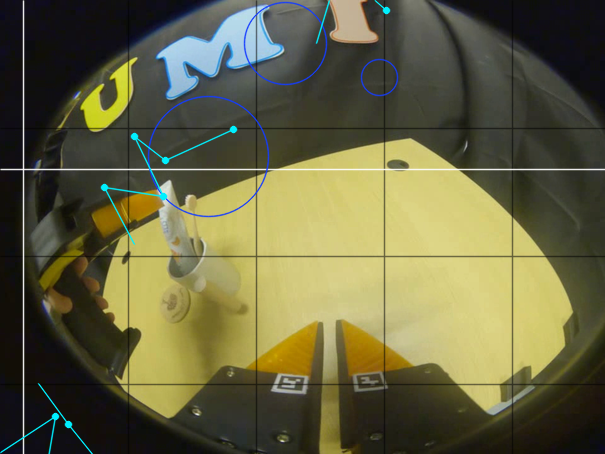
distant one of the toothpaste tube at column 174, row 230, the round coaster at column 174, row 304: The round coaster
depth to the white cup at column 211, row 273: 9.6 inches
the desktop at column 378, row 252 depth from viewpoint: 11.2 inches
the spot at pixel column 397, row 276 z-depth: 9.8 inches
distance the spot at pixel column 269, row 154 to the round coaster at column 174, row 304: 18.1 inches
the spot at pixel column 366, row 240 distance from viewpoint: 12.1 inches
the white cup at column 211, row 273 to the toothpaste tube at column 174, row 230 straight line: 3.1 inches
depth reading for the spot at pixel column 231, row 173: 21.7 inches
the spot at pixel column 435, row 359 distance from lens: 6.0 inches
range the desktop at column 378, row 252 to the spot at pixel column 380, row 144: 16.5 inches
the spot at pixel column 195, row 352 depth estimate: 8.9 inches
